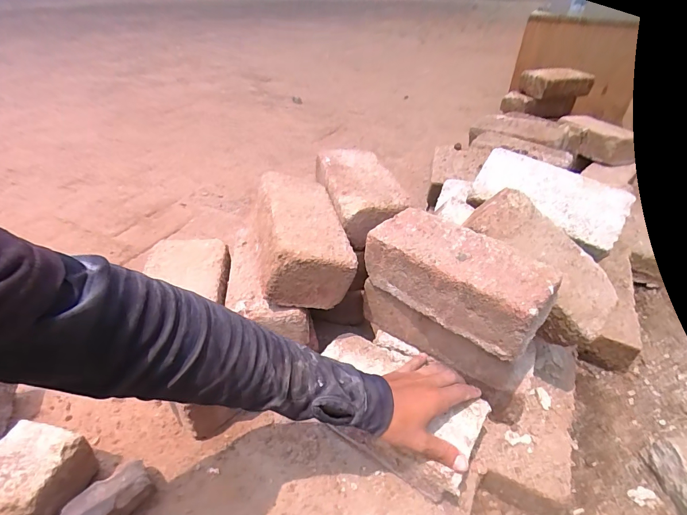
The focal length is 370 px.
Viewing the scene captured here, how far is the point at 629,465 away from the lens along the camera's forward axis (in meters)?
0.564

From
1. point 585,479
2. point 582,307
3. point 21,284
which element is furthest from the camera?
point 585,479

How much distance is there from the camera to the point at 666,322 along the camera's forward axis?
0.805 meters

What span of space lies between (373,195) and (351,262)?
126 mm

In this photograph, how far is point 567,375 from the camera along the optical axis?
0.586m

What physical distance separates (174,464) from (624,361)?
0.740 metres

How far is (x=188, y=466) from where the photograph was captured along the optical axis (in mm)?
470

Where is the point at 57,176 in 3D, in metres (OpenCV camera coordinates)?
(-0.824, -0.233, 1.077)

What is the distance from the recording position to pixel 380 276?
477mm

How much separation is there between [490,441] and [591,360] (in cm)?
32.7

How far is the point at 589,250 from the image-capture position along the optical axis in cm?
51.8

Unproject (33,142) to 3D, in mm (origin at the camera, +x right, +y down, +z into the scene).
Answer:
(-1123, -416, 1350)

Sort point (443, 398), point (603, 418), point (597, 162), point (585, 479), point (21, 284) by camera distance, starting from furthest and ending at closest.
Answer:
point (597, 162) > point (603, 418) > point (585, 479) > point (443, 398) > point (21, 284)

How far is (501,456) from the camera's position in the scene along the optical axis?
0.486 metres

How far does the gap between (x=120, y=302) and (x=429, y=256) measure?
0.303 metres

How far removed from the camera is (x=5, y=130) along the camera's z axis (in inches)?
53.70

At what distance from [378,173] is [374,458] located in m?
0.404

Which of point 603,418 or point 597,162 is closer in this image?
point 603,418

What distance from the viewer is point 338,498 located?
0.447 metres

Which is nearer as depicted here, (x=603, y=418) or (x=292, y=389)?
(x=292, y=389)

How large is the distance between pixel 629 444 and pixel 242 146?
1296 millimetres

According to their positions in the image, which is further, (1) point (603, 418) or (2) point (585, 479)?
(1) point (603, 418)

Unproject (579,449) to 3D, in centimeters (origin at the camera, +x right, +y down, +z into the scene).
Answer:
(36.4, 29.5, 57.5)
